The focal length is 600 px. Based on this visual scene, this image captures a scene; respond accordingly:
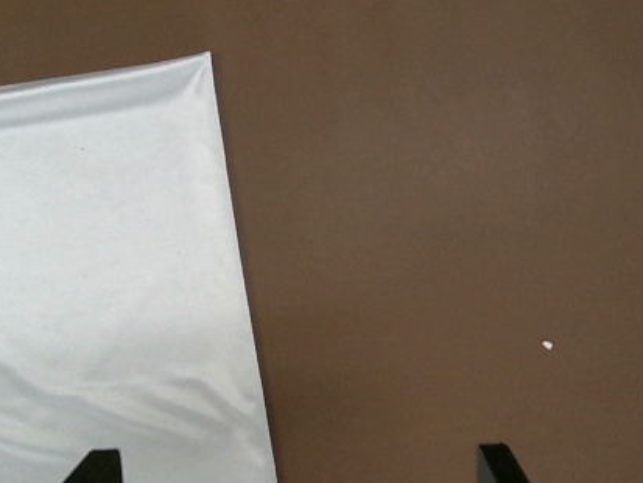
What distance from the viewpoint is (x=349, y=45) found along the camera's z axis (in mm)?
626

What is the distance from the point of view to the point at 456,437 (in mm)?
629

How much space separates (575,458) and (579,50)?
0.427 m

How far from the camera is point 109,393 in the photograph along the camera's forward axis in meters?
0.646

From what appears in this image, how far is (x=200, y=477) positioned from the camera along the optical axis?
0.642 metres

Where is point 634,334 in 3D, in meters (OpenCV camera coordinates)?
(0.327, 0.097, 0.617)

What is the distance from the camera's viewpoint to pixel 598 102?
61.3 cm

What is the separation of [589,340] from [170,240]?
1.479 ft

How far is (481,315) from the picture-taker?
2.049 ft

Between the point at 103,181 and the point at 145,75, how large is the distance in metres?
0.120

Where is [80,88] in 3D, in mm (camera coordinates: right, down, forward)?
(-254, -162, 640)

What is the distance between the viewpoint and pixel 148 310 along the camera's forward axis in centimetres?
64.2

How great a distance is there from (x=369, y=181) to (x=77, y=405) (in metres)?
0.391

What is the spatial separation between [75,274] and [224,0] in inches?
12.96

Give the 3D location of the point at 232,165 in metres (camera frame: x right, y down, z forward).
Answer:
(-0.093, -0.079, 0.635)

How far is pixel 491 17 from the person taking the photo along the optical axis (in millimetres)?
617

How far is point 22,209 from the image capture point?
2.121 feet

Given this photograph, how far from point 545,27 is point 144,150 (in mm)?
439
